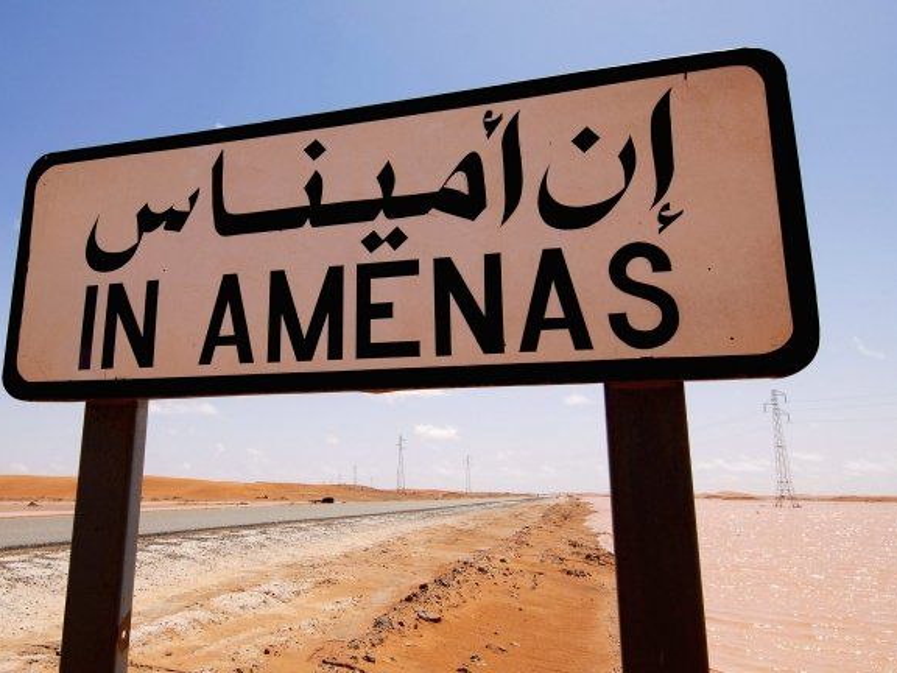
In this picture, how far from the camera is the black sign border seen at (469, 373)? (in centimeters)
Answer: Somewhere near 139.7 cm.
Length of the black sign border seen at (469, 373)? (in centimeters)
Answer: I make the black sign border seen at (469, 373) about 150.0 cm.
